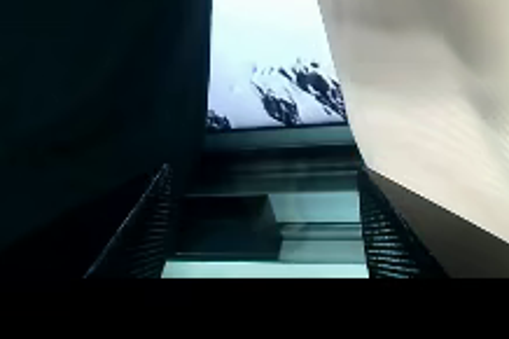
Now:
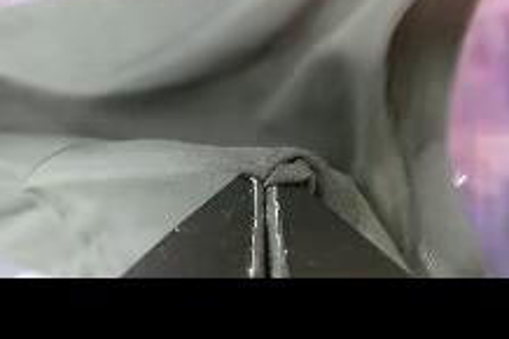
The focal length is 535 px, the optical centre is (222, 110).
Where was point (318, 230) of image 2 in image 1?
on the gripper
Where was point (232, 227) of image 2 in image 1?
on the gripper
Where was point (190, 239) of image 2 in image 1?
on the gripper
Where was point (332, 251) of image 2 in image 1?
on the gripper
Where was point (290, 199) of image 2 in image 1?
on the gripper
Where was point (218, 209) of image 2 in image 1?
on the gripper
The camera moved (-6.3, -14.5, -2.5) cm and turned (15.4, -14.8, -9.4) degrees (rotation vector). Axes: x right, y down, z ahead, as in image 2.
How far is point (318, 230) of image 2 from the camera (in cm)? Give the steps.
Match in image 1: it moves with the camera, so can't triangulate
Depth ≈ 12.4 cm
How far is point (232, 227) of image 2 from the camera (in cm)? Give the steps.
Match in image 1: it moves with the camera, so can't triangulate
Depth ≈ 12.4 cm
